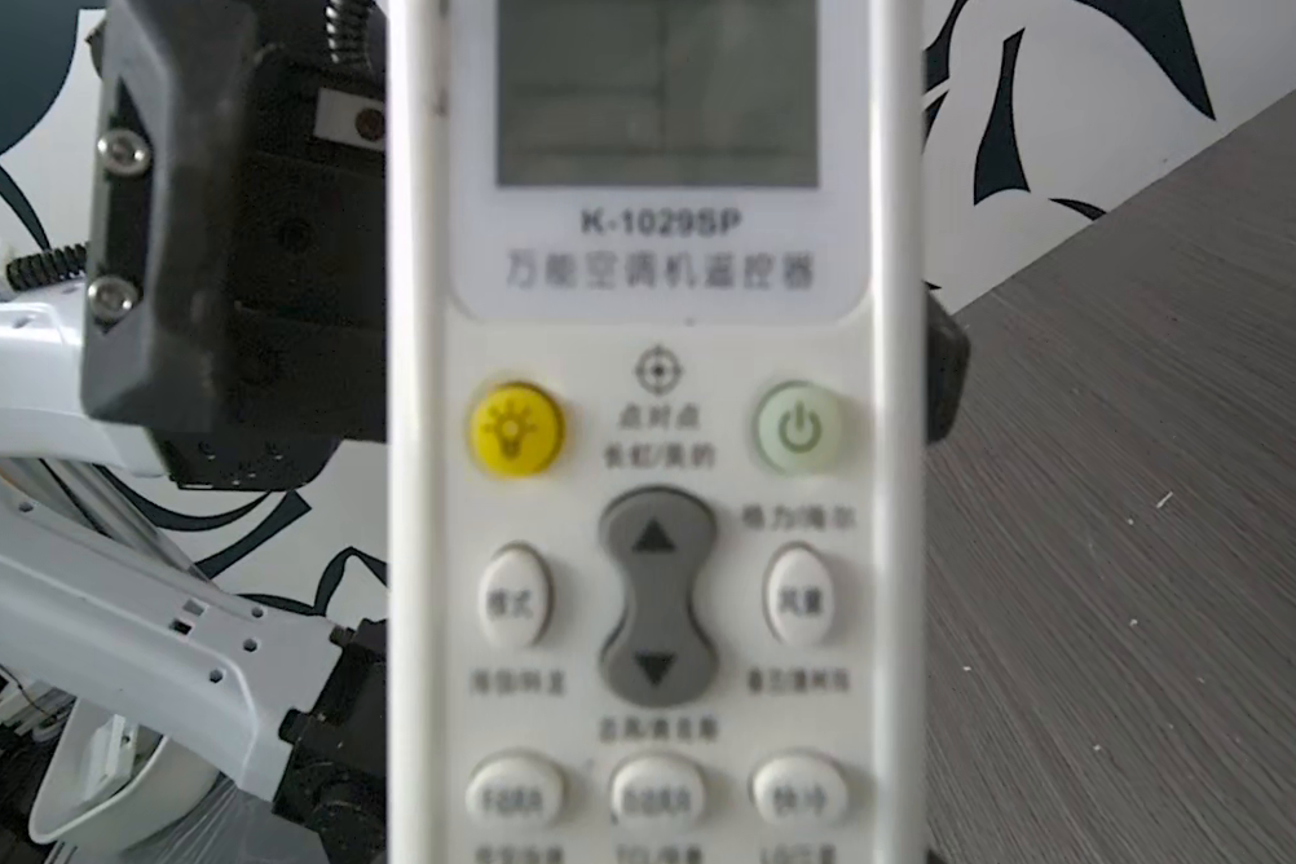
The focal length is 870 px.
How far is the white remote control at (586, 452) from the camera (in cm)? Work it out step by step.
Real span ≈ 4.5 cm
Opposite edges: (391, 452), (920, 452)
Apparent span = 920 − 391 = 529 px
Distance = focal length × real span / apparent span = 870 × 4.5 / 529 = 7.4 cm
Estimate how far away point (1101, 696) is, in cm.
35.5
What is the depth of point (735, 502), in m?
0.074
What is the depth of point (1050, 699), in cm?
36.6
